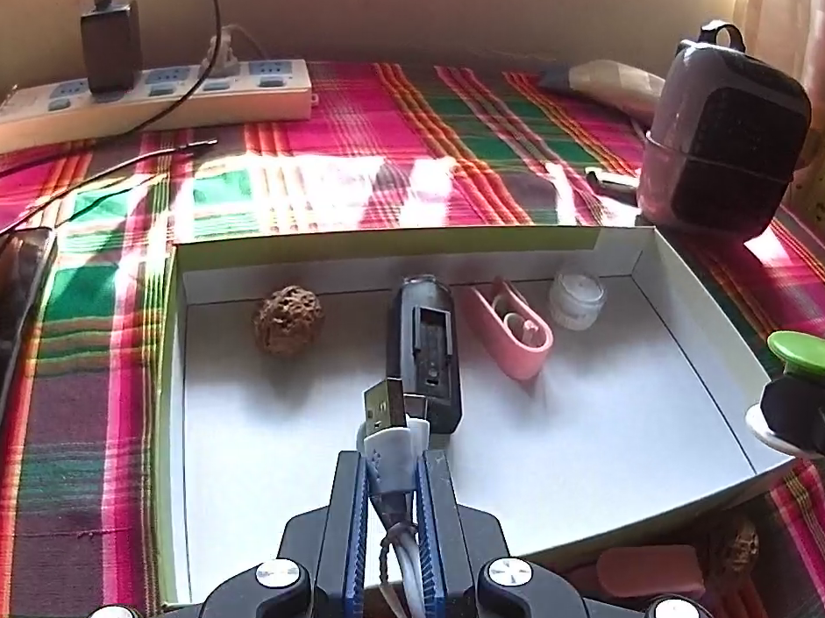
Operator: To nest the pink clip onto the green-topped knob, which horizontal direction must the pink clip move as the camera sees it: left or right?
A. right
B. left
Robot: A
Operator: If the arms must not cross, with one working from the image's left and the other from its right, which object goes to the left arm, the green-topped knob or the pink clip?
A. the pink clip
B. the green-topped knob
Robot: A
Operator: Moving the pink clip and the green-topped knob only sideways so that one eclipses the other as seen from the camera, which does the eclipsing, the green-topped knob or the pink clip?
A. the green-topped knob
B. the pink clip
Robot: A
